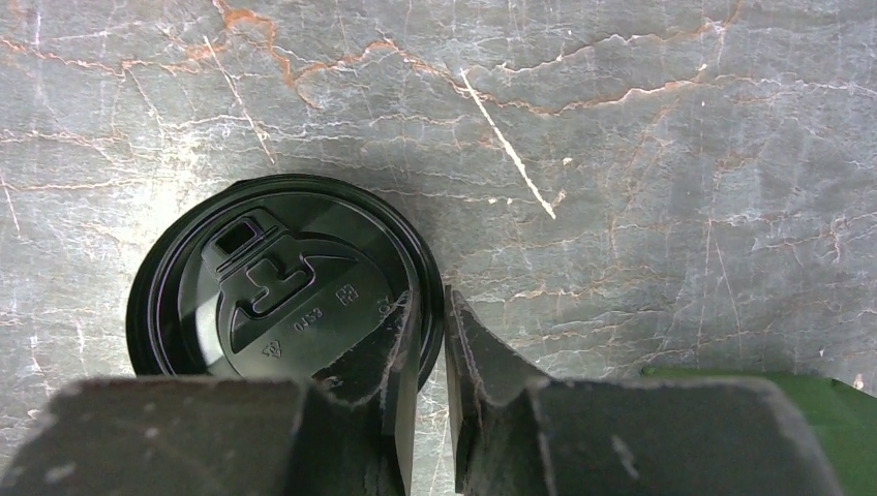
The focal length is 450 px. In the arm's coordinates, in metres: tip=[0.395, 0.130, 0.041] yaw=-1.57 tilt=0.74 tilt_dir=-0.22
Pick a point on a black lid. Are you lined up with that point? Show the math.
Black lid: pixel (278, 271)
Where the gripper would land if lowered straight down: (431, 299)
Offset right in the picture ≈ -0.048 m
Offset up in the picture ≈ 0.012 m
Picture right, in the arm's axes = (cos(yaw), sin(yaw)) = (cos(-1.57), sin(-1.57)) = (0.001, -1.000)
Picture up, in the arm's axes = (-sin(yaw), cos(yaw)) = (1.000, 0.001)
Move = offset right × picture right + offset up × picture up = -0.048 × (0.001, -1.000) + 0.012 × (1.000, 0.001) = (0.012, 0.048) m
New position = tip + move = (0.395, 0.130) + (0.012, 0.048) = (0.407, 0.178) m
Distance to move = √(0.012² + 0.048²) = 0.049 m
Lined up (within 0.02 m)? 0.049 ≥ 0.02, so no
